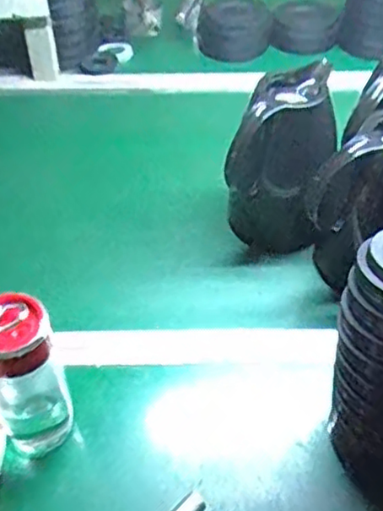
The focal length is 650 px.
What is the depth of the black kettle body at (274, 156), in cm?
78.1
